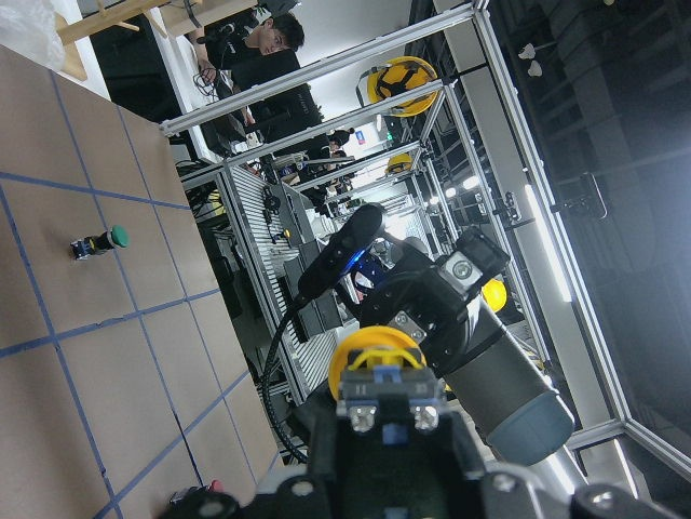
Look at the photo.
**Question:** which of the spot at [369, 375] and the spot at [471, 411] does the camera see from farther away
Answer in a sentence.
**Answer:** I'd go with the spot at [471, 411].

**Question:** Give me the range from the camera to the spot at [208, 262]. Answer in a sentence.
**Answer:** Its depth is about 1.388 m.

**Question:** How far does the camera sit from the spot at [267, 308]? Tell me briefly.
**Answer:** Approximately 1.953 m.

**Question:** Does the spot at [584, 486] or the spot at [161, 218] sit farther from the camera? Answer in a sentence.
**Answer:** The spot at [161, 218] is farther.

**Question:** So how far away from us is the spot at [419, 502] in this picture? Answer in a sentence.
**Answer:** It's roughly 0.132 m from the lens.

